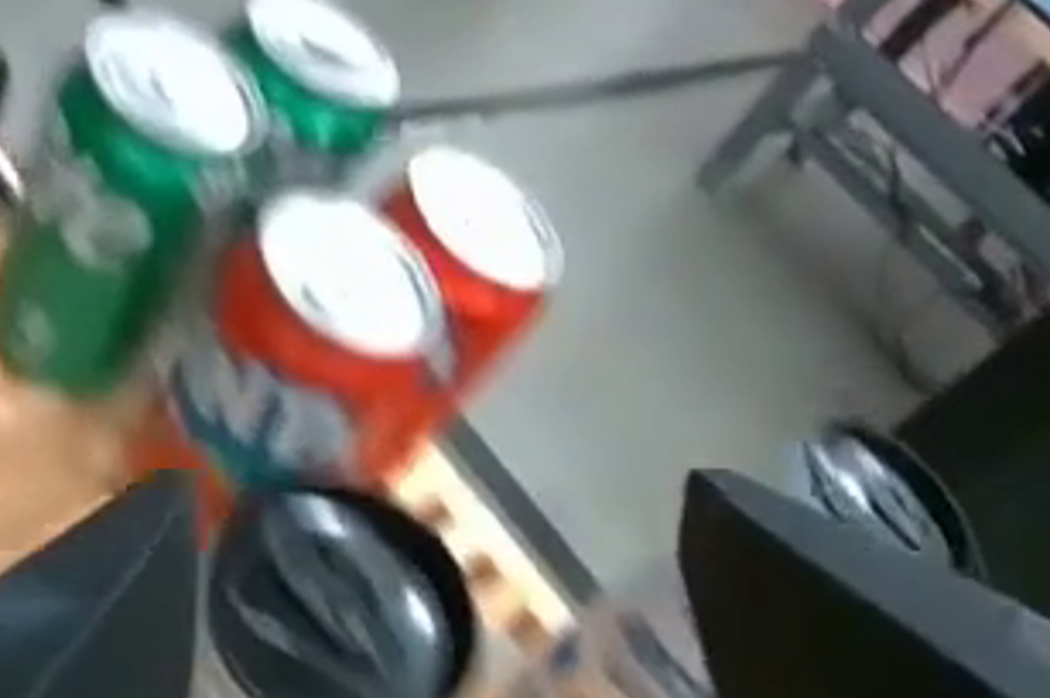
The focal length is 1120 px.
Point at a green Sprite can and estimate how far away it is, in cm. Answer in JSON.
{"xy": [148, 145], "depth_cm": 30.9}
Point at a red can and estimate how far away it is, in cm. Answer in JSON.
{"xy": [299, 374], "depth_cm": 29.2}
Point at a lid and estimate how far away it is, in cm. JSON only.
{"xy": [323, 49], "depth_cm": 36.8}
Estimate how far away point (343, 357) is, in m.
0.290
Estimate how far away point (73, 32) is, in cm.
219.2
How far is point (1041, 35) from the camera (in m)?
2.297
